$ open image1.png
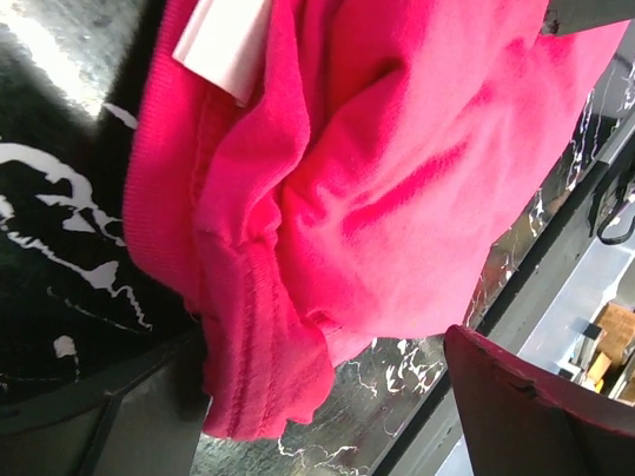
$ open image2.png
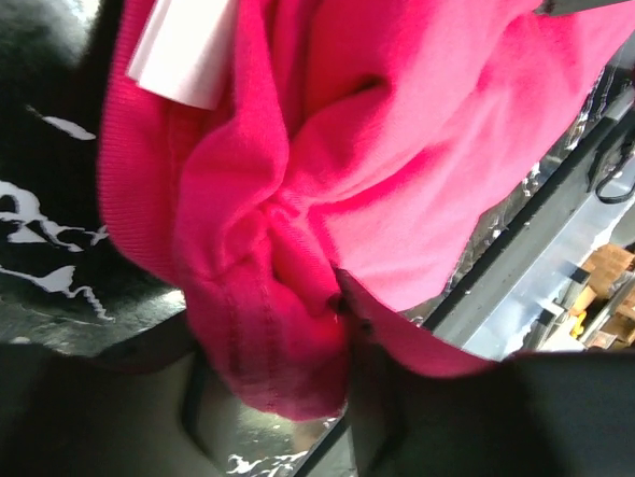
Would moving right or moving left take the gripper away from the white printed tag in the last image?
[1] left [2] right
[2]
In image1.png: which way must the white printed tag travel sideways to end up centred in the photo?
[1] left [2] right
[2]
